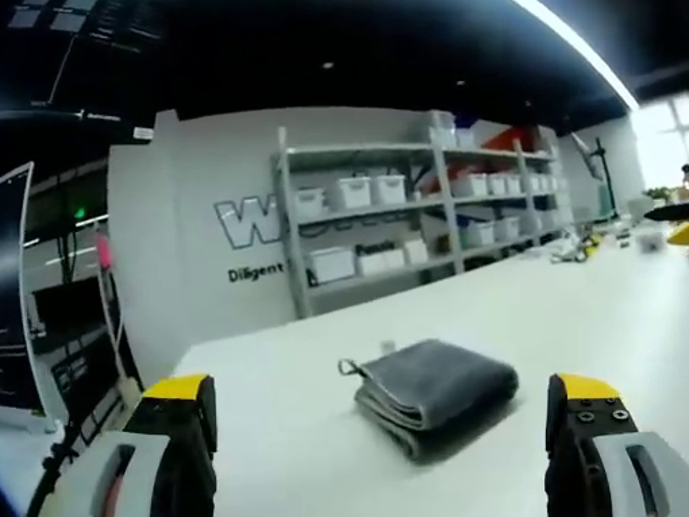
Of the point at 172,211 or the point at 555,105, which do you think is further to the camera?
the point at 555,105

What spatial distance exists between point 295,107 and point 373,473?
3305mm

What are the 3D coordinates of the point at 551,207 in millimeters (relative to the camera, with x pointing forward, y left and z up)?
(3854, -3462, 866)

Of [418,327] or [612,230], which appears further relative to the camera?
[612,230]

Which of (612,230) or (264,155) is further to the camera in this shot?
(264,155)

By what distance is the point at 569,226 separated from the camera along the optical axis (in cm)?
374.8

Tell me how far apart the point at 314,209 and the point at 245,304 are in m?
1.111

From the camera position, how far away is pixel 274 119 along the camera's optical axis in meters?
2.781

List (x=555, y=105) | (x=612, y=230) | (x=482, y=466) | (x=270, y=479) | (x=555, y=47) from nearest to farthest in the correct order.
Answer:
(x=482, y=466) < (x=270, y=479) < (x=612, y=230) < (x=555, y=47) < (x=555, y=105)

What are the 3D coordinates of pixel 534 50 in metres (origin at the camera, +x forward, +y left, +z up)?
(2.185, -2.191, 2.531)

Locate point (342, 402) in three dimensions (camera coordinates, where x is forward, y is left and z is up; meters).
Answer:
(0.414, 0.008, -0.228)

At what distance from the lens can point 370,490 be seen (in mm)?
215

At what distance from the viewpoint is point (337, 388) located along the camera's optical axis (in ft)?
1.543

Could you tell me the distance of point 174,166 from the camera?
7.720 feet

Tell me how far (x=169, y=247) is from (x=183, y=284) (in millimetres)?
350

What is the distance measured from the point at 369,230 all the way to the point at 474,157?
160.1 cm

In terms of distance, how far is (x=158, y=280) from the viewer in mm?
2185

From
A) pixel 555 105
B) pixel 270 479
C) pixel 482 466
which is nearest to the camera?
pixel 482 466

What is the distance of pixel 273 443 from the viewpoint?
322mm

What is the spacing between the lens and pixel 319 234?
2904mm

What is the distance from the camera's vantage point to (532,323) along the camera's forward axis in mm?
516

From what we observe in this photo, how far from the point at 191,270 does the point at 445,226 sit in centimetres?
292.7

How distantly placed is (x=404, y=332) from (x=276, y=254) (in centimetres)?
222.2
